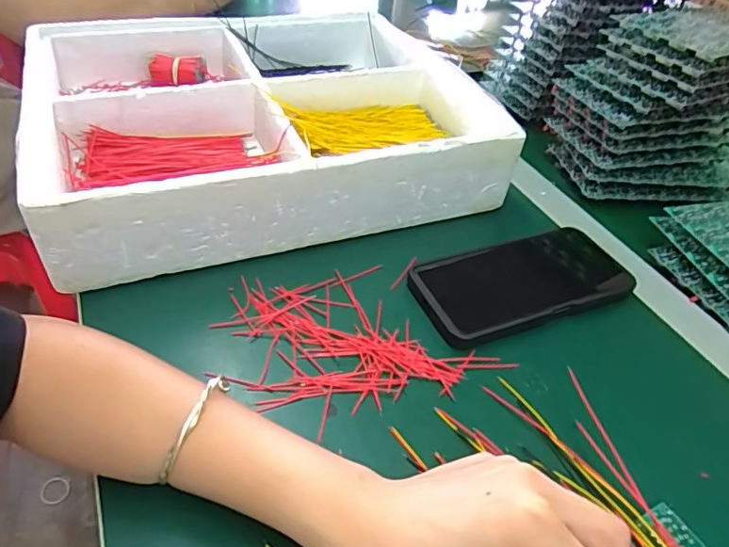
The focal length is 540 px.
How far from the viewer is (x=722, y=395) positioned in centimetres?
36.7

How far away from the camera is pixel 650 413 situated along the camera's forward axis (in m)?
0.35

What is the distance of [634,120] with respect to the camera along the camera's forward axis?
493 millimetres

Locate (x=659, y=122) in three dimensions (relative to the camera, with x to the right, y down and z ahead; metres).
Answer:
(0.277, -0.142, 0.509)

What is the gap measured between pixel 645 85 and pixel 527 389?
0.32m

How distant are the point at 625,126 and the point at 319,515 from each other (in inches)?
17.33

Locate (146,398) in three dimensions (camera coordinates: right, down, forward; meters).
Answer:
(-0.106, 0.061, 0.261)

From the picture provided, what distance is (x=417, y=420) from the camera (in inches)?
13.09

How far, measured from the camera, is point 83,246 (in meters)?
0.36

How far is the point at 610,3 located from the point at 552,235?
260mm

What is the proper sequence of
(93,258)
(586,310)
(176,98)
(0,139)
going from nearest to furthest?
(93,258)
(586,310)
(176,98)
(0,139)

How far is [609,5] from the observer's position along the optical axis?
0.59 m

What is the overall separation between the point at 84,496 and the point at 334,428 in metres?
0.92

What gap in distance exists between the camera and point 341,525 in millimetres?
232

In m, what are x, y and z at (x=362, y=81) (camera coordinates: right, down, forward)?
(-0.003, -0.189, 0.527)

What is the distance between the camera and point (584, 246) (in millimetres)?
604

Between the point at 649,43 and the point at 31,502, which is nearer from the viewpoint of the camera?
the point at 649,43

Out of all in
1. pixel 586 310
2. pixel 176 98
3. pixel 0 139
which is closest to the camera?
pixel 586 310

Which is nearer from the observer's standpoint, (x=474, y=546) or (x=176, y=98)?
(x=474, y=546)

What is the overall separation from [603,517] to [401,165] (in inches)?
10.76

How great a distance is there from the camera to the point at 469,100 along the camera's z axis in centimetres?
52.0

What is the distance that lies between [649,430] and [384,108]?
0.37 m

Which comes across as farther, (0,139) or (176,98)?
(0,139)
